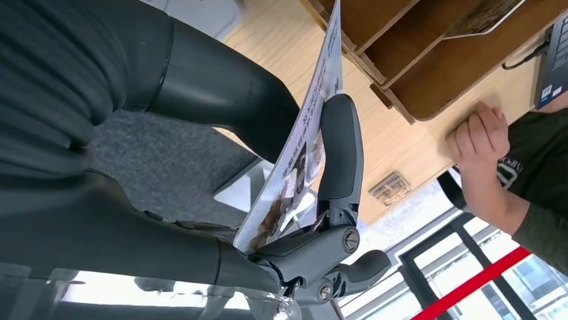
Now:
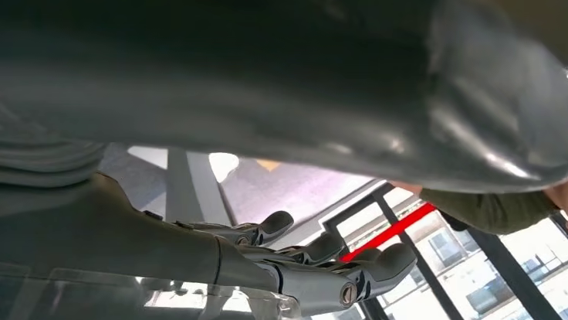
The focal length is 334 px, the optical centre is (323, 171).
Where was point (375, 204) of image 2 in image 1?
[454, 234]
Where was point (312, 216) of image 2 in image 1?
[388, 249]
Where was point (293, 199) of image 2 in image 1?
[369, 233]
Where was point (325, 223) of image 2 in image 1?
[401, 256]
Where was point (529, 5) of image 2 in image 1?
out of view
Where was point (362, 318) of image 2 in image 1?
out of view
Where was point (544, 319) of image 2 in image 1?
out of view
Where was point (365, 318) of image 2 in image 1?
out of view
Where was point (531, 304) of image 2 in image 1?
out of view
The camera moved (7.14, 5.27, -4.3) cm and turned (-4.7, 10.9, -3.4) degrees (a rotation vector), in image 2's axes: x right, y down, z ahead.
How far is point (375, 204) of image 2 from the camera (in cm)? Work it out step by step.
Match in image 1: (454, 234)
Lens distortion: small
Corrected for the turn = (454, 234) rotated by (4.7, -10.9, 3.4) degrees = (381, 209)
Parallax in x = 381 - 375 = 6 px, too small to triangulate
Depth: about 363.5 cm
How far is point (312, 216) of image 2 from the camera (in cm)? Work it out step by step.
Match in image 1: (388, 249)
Lens distortion: small
Corrected for the turn = (388, 249) rotated by (4.7, -10.9, 3.4) degrees = (319, 221)
Parallax in x = 319 - 312 = 7 px, too small to triangulate
Depth: about 336.5 cm
